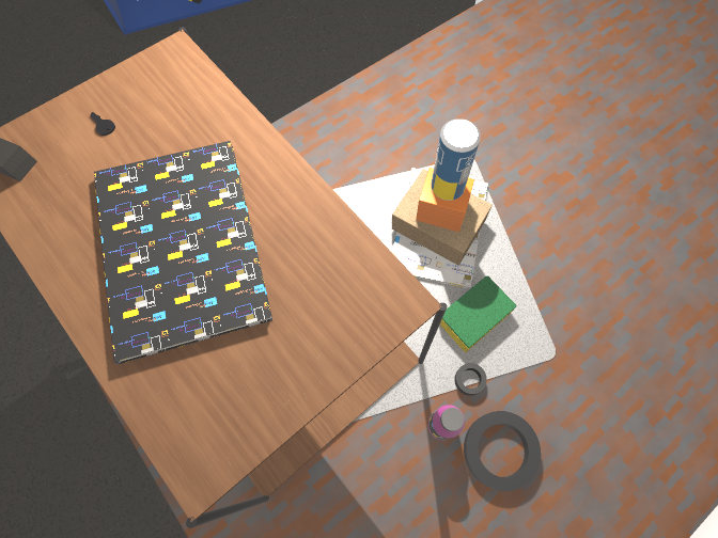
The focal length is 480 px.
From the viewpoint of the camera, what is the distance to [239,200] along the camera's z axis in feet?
1.804

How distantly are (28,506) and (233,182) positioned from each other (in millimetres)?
1317

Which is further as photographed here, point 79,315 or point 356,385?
point 356,385

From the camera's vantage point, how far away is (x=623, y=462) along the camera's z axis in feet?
2.345

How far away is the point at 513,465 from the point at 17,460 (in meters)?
1.376

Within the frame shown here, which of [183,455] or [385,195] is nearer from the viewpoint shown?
[183,455]

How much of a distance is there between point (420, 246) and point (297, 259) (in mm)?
364

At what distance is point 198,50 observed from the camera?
0.648 metres

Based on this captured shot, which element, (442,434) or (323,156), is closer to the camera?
(442,434)

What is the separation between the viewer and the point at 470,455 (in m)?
0.709

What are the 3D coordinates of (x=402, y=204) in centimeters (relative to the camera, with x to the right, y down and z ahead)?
(7.5, -11.0, 81.9)

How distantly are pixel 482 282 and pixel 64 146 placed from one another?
0.603 metres

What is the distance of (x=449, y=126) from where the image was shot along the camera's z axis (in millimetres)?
630

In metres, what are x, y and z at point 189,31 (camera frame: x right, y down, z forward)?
(-0.666, -0.943, 1.989)

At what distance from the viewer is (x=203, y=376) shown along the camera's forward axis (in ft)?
1.611

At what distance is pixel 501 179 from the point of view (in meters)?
0.908

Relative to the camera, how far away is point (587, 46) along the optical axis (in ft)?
3.361
